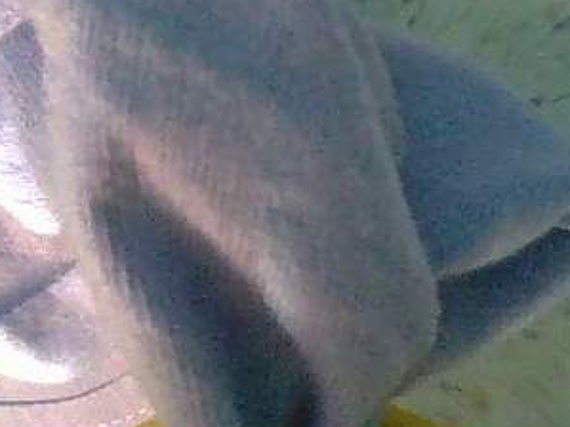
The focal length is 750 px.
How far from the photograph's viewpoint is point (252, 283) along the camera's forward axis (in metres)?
0.071

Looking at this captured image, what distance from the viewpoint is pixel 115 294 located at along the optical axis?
0.232 feet

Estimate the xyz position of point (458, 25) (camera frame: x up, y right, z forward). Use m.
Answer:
(0.032, 0.029, 0.123)

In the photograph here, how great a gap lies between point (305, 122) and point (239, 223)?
1.1cm

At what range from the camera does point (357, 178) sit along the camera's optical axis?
0.071 metres

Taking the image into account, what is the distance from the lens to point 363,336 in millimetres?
73

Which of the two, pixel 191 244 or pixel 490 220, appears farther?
pixel 490 220

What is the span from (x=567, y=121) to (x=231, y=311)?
7.0 centimetres

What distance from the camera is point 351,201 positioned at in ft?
0.233

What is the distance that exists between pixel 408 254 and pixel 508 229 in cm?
2.5

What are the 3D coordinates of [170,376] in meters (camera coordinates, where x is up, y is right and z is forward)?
(-0.015, -0.011, 0.070)

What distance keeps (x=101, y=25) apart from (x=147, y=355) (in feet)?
0.101

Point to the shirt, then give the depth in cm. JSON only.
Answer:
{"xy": [185, 69], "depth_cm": 6.8}

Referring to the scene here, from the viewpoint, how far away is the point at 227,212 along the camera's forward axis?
2.76 inches

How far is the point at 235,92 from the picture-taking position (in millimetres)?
69

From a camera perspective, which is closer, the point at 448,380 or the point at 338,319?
the point at 338,319

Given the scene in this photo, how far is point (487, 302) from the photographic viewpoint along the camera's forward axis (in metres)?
0.104

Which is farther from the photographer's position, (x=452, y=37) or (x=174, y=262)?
(x=452, y=37)
